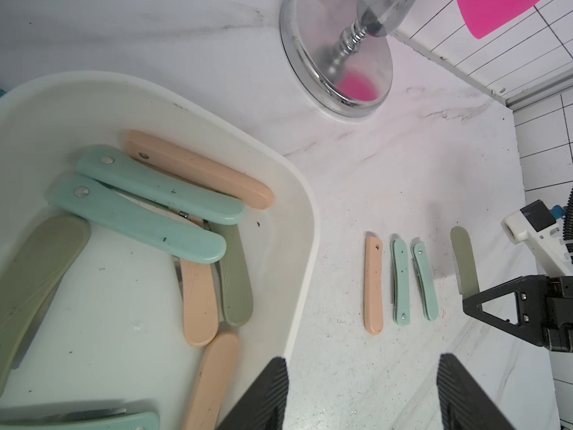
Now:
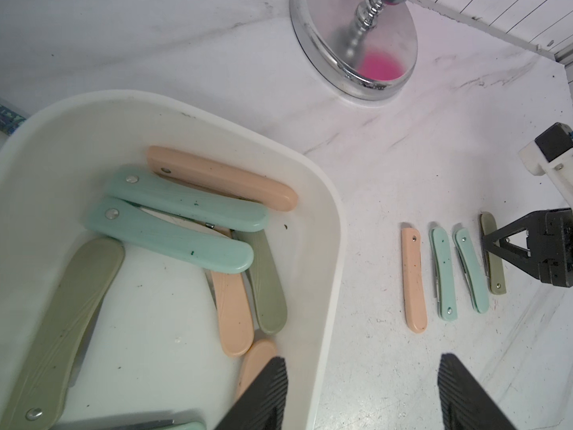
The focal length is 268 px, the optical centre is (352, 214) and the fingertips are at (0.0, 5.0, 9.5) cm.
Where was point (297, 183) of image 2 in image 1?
[275, 184]
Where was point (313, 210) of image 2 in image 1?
[288, 211]
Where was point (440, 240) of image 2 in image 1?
[400, 251]
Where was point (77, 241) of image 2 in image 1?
[39, 217]
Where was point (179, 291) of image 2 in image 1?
[143, 277]
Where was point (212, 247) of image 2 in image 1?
[185, 236]
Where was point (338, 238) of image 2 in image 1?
[311, 241]
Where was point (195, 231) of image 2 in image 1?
[168, 219]
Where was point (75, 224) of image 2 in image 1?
[39, 199]
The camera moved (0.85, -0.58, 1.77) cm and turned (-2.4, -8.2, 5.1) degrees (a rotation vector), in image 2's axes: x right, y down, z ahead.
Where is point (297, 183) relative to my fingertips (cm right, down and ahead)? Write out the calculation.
Same point in image 1: (275, 184)
Lens distortion: small
With the camera's turn undone = (275, 184) rotated by (2.4, 8.2, -5.1) degrees = (312, 179)
Disparity in x = 312 - 297 = 15 px
Pixels from centre = 312 - 352 = -40 px
Depth = (focal length * move right - pixels from centre * move ahead) / disparity = (268 * 0.85 - (-40) * 1.77) / 15 = (227.8 - (-70.8)) / 15 = 298.6 / 15 = 19.9 cm
Right of the camera = (x - centre x) * depth / focal length = (297 - 352) * 19.9 / 268 = -4.1 cm
Down from the camera = (y - centre y) * depth / focal length = (183 - 214) * 19.9 / 268 = -2.3 cm
From the fingertips = (right, down, depth) - fingertips = (-4.1, -2.3, 19.9) - (0.0, 5.0, 9.5) = (-4.1, -7.3, 10.4) cm
If I closed now, would that point be between the fingertips? no
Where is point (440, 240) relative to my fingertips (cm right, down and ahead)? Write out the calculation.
Same point in image 1: (400, 251)
Lens distortion: small
With the camera's turn undone = (400, 251) rotated by (2.4, 8.2, -5.1) degrees = (443, 234)
Disparity in y = 234 - 240 = -6 px, too small to triangulate
Estimated depth: about 30.2 cm
Right of the camera: about 9.9 cm
Down from the camera: about 2.7 cm
From the fingertips = (right, down, depth) - fingertips = (9.9, 2.7, 30.2) - (0.0, 5.0, 9.5) = (9.9, -2.3, 20.7) cm
If I closed now, would that point be between the fingertips? no
